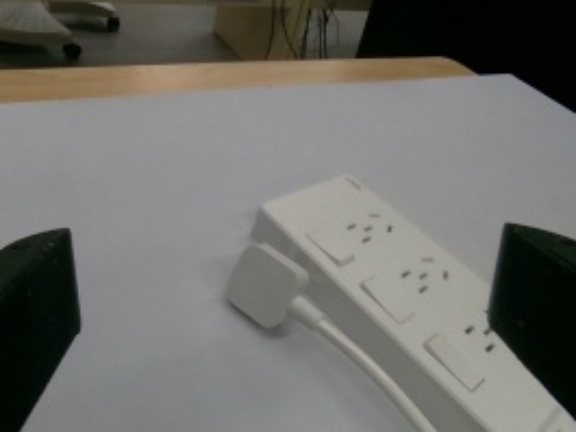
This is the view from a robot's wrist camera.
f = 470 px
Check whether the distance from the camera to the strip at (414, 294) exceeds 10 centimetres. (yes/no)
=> yes
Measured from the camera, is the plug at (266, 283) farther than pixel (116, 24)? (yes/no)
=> no
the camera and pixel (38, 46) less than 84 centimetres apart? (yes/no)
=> no
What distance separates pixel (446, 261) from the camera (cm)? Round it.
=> Roughly 30 centimetres.
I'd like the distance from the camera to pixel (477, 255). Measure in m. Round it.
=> 0.35 metres or so.
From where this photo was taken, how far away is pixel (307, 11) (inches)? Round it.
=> It's about 68 inches away.
